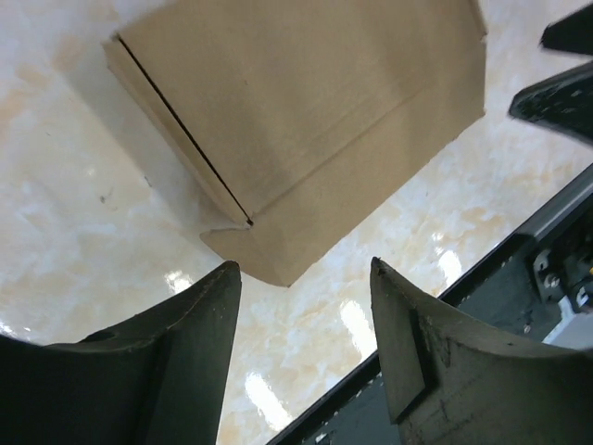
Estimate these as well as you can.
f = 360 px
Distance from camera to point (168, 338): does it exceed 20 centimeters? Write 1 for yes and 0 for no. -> 0
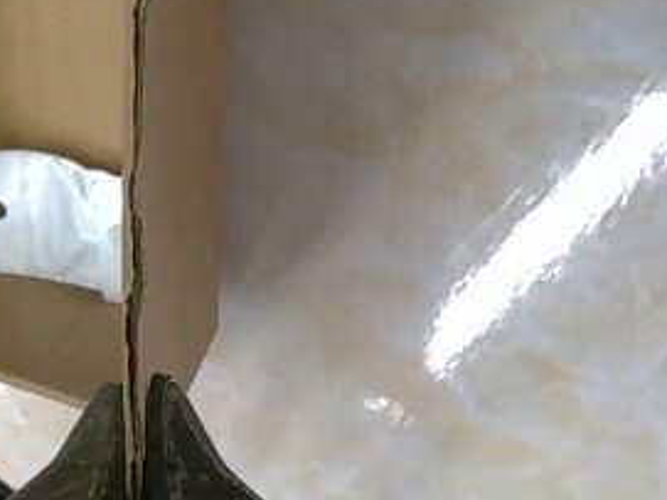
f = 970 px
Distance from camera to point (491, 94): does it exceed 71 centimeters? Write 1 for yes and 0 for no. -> 0
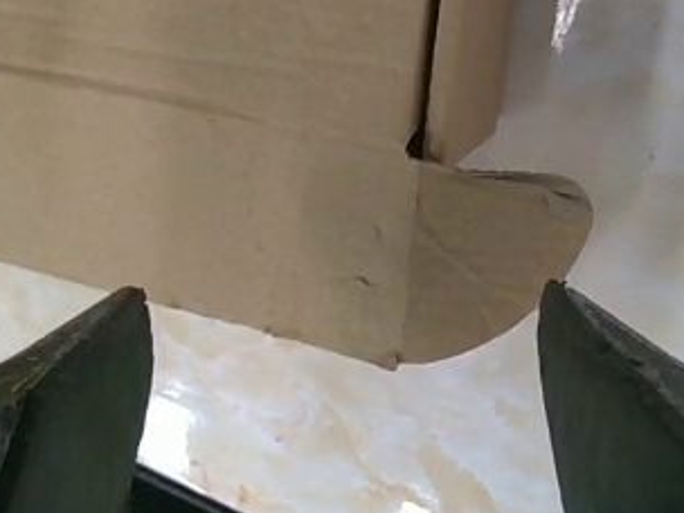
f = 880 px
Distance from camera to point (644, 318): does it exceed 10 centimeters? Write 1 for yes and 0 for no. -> 1
